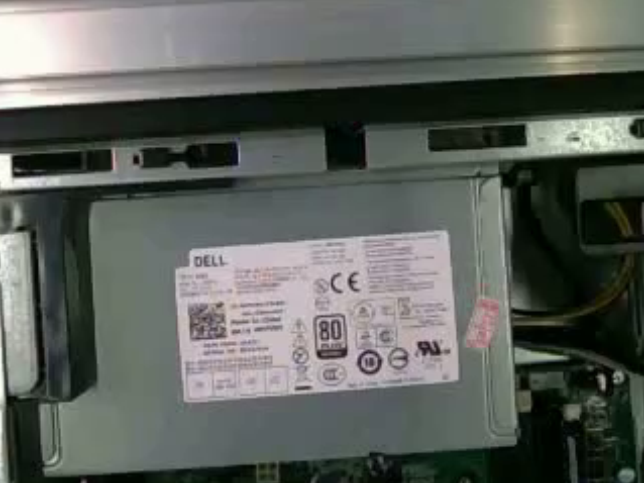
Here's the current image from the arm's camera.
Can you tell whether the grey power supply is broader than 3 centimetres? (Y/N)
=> Y.
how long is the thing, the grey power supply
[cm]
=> 11.6 centimetres.
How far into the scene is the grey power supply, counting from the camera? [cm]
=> 22.4 centimetres.
